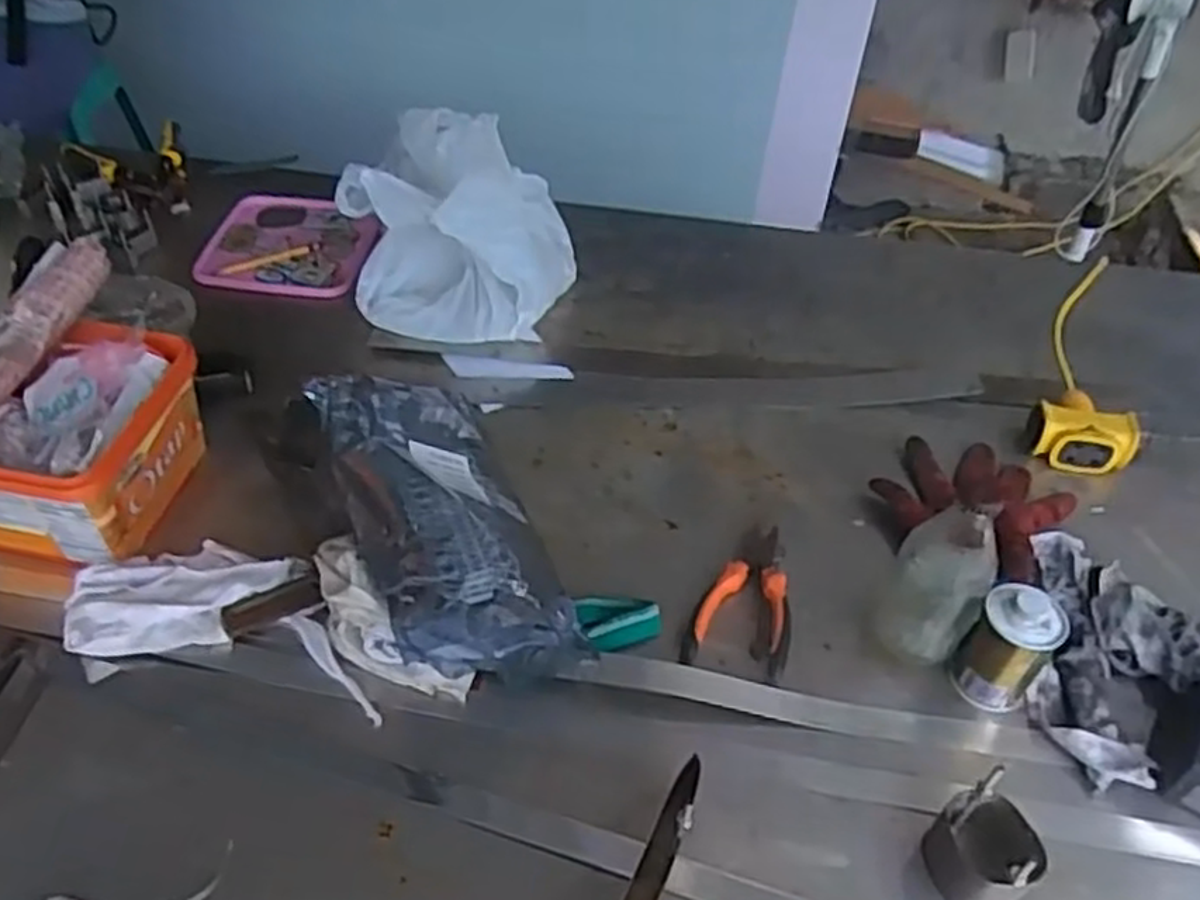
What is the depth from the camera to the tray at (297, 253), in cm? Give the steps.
Opposite edges: (209, 239), (368, 256)
Actual span across the view ≈ 18.8 cm
Span in pixels = √((368 - 209)² + (256 - 239)²) = 160 px
Focal length ≈ 950 px
Distance = focal length · actual span / span in pixels = 950 · 18.8 / 160 = 111.6 cm
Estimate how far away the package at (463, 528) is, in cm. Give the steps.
Opposite edges: (377, 377), (509, 680)
Actual span across the view ≈ 27.2 cm
Span in pixels = √((509 - 377)² + (680 - 377)²) = 331 px
Distance = focal length · actual span / span in pixels = 950 · 27.2 / 331 = 78.1 cm
